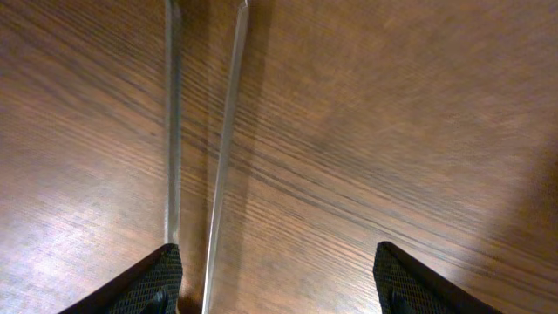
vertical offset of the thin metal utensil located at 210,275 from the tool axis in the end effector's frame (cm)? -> 6.2 cm down
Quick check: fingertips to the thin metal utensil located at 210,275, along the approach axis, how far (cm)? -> Around 4.7 cm
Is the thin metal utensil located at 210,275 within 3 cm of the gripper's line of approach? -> No
